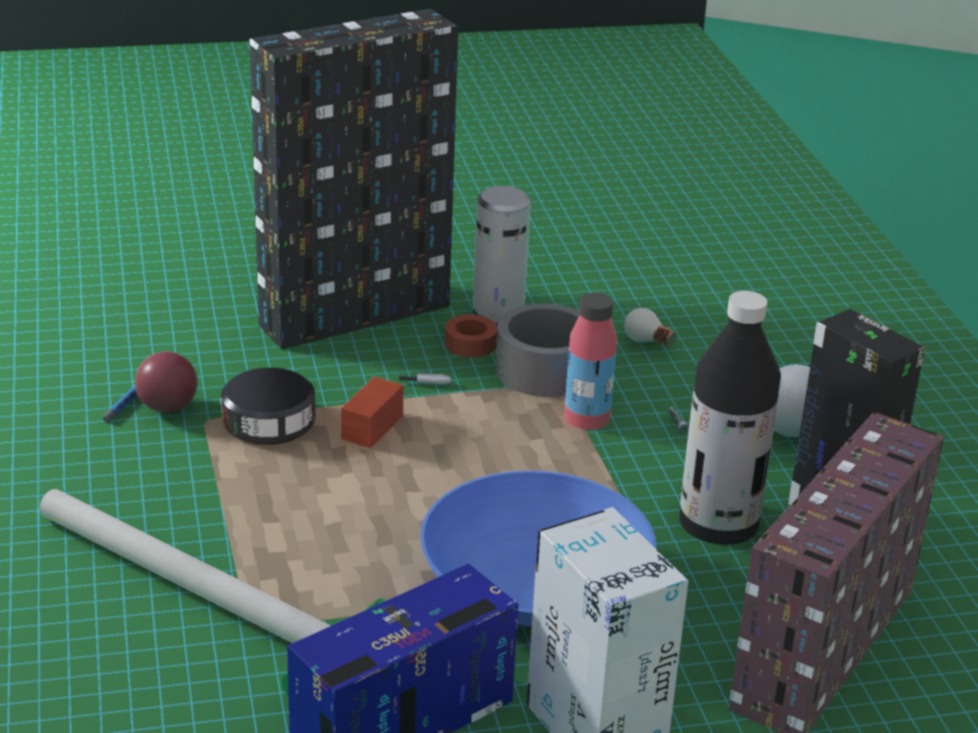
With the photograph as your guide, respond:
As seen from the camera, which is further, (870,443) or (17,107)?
(17,107)

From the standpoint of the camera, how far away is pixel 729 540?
1488 mm

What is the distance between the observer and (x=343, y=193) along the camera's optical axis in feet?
5.52

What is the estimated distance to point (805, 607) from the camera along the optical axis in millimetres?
1231

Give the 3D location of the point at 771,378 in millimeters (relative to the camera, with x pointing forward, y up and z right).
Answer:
(1419, -10, 227)

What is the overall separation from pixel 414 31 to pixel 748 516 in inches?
21.57

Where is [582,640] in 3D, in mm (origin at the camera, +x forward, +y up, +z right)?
(1207, -187, 64)

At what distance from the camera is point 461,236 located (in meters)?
1.96

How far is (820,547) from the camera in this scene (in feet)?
4.06

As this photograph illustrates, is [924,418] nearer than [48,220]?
Yes

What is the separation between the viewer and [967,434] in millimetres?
1651

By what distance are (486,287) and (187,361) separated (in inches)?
12.67

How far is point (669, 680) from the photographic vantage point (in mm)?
1228

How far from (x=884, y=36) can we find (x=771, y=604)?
3496 millimetres

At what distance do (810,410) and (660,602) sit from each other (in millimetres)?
363

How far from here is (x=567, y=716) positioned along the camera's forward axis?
1.25 metres

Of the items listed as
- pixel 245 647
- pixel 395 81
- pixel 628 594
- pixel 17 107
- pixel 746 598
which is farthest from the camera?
pixel 17 107
